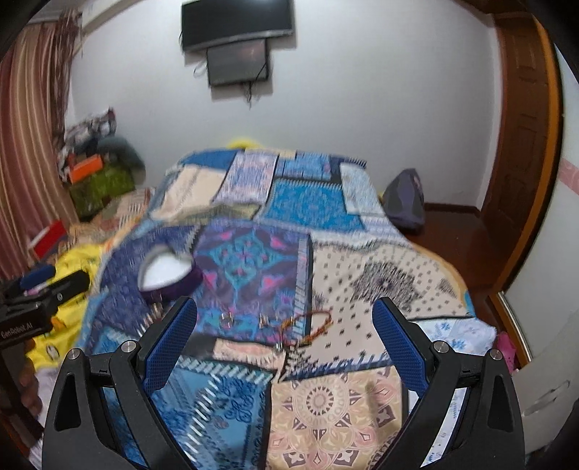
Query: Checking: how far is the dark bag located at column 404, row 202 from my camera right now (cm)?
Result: Approximately 129.2 centimetres
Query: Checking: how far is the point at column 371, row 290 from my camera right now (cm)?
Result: Approximately 25.9 centimetres
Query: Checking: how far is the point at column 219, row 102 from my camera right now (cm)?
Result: Approximately 125.5 centimetres
